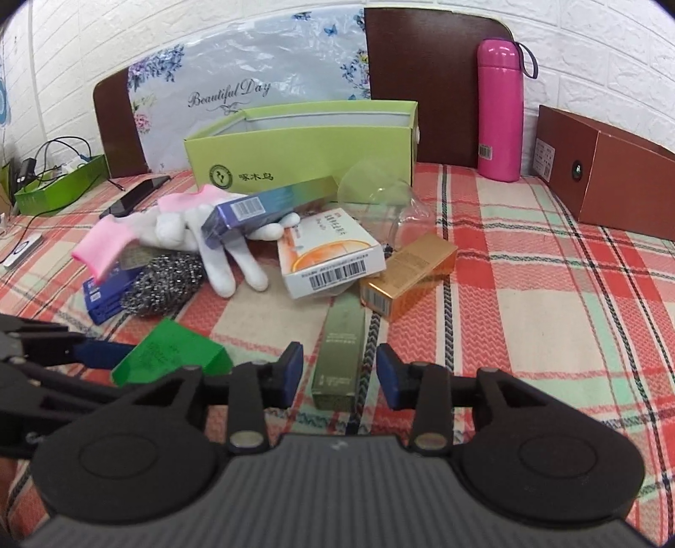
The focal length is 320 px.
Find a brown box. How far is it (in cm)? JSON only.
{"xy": [587, 168], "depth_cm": 24.7}
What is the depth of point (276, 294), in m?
0.239
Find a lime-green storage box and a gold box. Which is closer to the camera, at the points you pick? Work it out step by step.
Lime-green storage box: pixel (258, 149), depth: about 32.5 cm
Gold box: pixel (425, 261), depth: about 22.2 cm
Depths: 22.2 < 32.5
Closer to the camera: gold box
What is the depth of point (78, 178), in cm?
52.7
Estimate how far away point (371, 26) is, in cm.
34.1
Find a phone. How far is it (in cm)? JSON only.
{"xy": [144, 189], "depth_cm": 45.6}
